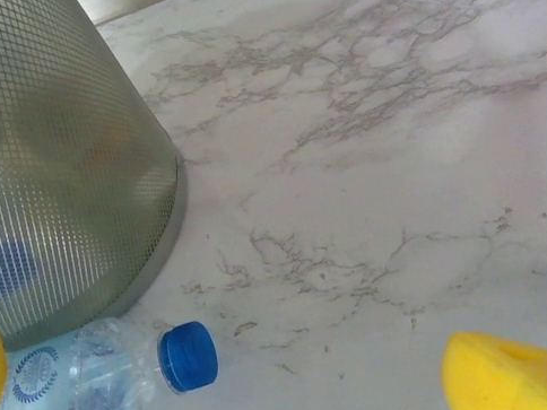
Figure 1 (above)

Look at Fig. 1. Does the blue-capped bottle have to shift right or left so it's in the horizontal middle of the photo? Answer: right
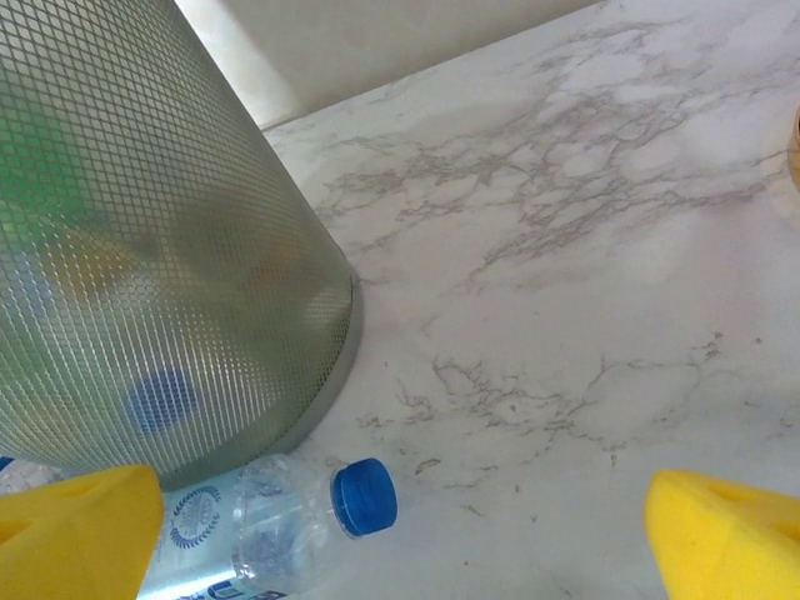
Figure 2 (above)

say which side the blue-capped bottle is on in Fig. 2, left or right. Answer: left
